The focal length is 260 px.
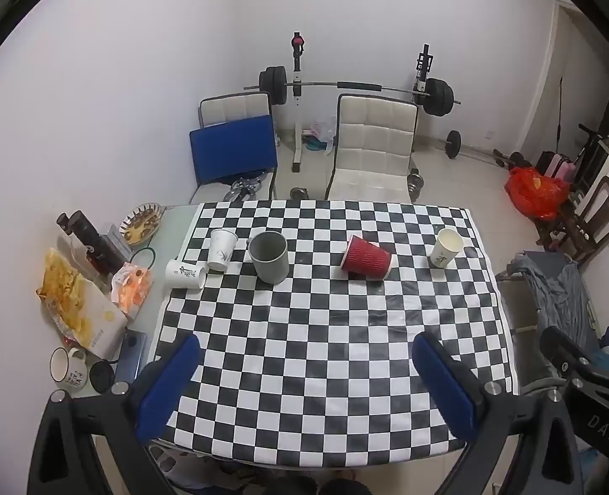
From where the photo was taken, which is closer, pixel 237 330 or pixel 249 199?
pixel 237 330

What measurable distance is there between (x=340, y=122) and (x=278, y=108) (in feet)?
4.299

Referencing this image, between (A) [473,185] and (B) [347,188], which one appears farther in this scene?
(A) [473,185]

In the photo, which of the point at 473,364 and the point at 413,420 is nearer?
the point at 413,420

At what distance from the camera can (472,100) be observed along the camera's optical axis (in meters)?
1.917

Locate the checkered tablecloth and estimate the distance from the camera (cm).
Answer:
[324,351], 52.7 cm

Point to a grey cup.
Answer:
(269, 256)

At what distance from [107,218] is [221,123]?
822mm

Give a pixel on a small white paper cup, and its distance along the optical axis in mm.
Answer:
(184, 273), 586 mm

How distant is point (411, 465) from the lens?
0.826m

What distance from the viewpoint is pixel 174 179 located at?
3.694 ft

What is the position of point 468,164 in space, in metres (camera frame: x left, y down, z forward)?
(-1.765, -0.916, 2.270)

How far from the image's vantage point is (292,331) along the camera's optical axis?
0.555 m

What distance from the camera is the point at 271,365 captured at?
1.670ft

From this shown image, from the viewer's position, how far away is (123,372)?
1.555ft

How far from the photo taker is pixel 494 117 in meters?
1.993

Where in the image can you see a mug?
(67,368)

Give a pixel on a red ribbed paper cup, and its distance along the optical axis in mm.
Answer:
[366, 259], 583 mm

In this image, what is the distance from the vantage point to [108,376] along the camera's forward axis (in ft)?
1.493

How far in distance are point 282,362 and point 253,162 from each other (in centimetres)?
115.2

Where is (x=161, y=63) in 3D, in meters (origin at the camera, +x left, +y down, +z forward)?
(0.620, -0.810, 0.782)

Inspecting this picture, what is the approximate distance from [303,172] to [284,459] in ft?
6.675
